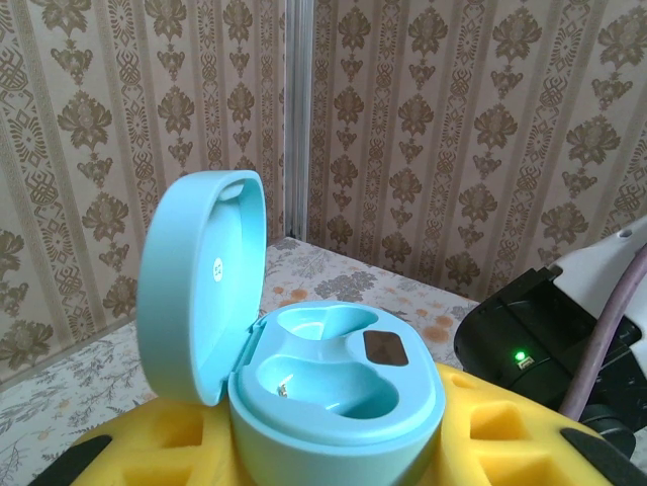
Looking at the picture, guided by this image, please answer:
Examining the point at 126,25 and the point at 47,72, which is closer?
the point at 47,72

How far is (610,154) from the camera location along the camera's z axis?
57.5cm

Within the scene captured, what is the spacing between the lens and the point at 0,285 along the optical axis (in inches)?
18.89

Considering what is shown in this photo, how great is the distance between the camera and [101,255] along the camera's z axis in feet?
1.899

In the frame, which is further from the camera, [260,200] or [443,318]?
[443,318]

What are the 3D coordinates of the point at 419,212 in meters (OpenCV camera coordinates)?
(0.181, -0.062, 0.776)

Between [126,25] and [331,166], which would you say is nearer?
[126,25]

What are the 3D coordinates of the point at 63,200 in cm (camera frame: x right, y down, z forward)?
(-34.8, -5.6, 51.4)

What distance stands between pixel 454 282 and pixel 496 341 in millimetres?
613

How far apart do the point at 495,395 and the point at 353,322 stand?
0.129ft

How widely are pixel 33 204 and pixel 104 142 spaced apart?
0.119 metres

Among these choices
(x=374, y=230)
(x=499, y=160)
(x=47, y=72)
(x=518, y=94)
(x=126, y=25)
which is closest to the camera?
(x=47, y=72)

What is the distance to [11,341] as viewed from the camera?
506mm

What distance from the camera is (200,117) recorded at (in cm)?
65.8

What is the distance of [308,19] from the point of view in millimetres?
753

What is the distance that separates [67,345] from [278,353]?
0.631m

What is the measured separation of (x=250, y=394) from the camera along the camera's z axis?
0.206 ft

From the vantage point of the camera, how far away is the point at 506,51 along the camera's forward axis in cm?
60.3

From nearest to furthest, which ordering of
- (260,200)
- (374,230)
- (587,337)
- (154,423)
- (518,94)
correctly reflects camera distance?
(154,423) < (260,200) < (587,337) < (518,94) < (374,230)

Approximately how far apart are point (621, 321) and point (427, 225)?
618mm

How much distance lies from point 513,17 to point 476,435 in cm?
68.5

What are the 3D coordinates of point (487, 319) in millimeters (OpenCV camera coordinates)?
(86, 41, 211)

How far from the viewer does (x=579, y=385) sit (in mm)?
157
